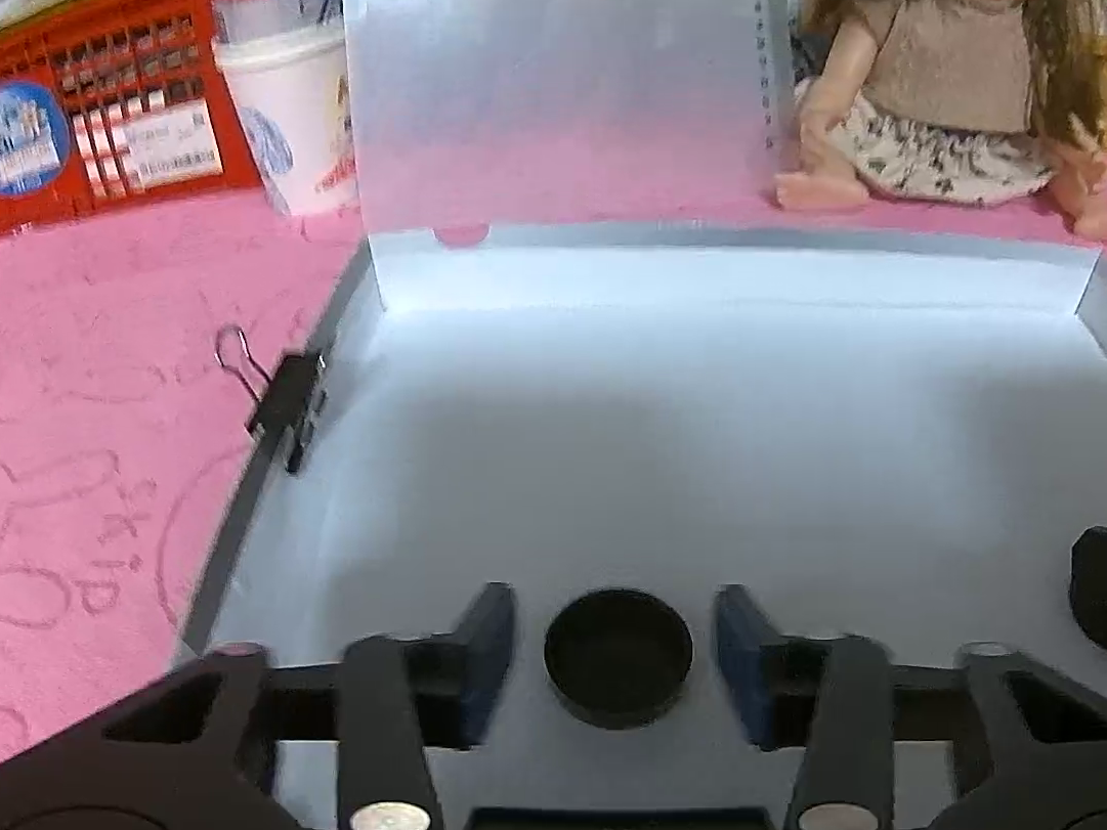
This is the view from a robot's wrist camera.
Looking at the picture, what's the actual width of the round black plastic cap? Probably around 34 millimetres.
